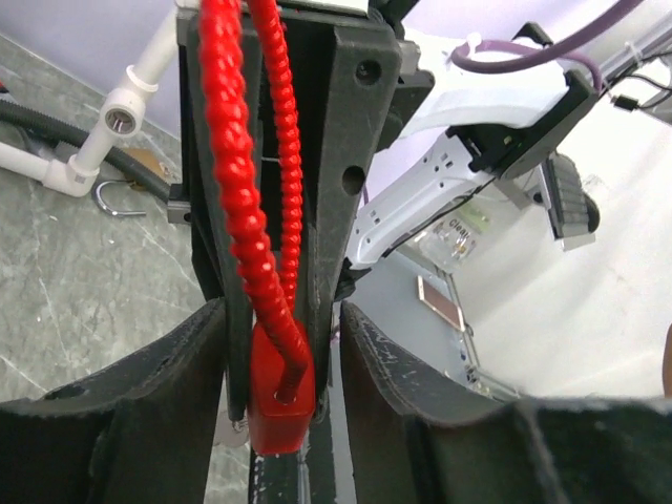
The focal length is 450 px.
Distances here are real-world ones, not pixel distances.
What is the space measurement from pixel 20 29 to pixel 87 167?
1.042ft

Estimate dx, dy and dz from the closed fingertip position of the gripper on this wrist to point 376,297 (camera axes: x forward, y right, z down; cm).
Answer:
(72.2, 9.2, 6.9)

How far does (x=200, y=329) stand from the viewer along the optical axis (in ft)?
0.356

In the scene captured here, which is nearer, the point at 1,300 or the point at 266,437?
the point at 266,437

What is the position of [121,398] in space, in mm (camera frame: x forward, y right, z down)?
(67, -33, 23)

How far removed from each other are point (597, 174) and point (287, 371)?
1.324m

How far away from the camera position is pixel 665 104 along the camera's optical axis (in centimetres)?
65.2

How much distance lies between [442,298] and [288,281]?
968mm

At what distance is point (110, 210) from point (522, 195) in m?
0.794

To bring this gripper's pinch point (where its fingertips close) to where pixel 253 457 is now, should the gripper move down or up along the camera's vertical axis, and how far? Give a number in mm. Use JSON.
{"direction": "down", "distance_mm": 210}

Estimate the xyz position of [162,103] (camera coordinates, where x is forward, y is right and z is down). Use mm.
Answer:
(721, -285, -243)

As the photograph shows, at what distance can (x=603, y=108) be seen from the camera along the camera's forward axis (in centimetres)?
106.4

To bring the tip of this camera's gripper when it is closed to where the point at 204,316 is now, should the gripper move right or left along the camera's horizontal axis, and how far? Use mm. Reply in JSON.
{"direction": "left", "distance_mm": 18}

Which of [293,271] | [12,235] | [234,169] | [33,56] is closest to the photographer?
[234,169]

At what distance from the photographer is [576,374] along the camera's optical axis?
2.044 meters

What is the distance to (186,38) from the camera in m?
0.133

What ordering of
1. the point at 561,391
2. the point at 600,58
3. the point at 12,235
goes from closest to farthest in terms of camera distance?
the point at 12,235, the point at 600,58, the point at 561,391

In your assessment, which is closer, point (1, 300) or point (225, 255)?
point (225, 255)

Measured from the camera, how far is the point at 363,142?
14.4 centimetres

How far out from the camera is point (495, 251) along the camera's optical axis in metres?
1.410

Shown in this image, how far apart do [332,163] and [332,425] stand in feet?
1.731

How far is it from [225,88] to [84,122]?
63.1 cm

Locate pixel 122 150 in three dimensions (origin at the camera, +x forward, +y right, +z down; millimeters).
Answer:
(563, -275, -130)

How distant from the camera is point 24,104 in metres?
0.545

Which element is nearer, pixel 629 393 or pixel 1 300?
pixel 1 300

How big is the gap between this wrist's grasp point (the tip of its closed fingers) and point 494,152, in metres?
0.380

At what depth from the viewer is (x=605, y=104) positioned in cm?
105.4
